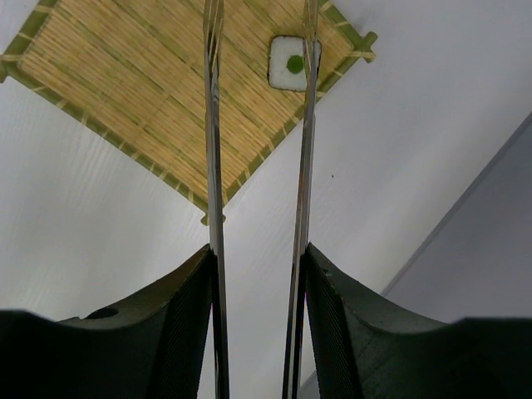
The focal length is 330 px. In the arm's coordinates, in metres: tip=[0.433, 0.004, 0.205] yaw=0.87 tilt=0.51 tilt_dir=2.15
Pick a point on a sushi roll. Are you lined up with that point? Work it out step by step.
Sushi roll: pixel (287, 66)
Where the gripper would land: (230, 154)
Gap right in the picture ≈ 0.046 m
Gap up in the picture ≈ 0.078 m
Picture right, in the arm's axes = (cos(yaw), sin(yaw)) = (cos(0.87), sin(0.87)) = (0.645, 0.764)
Picture up, in the arm's axes = (-sin(yaw), cos(yaw)) = (-0.764, 0.645)
Move = gap right × picture right + gap up × picture up = 0.046 × (0.645, 0.764) + 0.078 × (-0.764, 0.645) = (-0.030, 0.085) m
New position = tip + move = (0.433, 0.004) + (-0.030, 0.085) = (0.403, 0.089) m
Distance to move = √((-0.030)² + 0.085²) = 0.090 m
Lined up (within 0.02 m)? 0.090 ≥ 0.02, so no
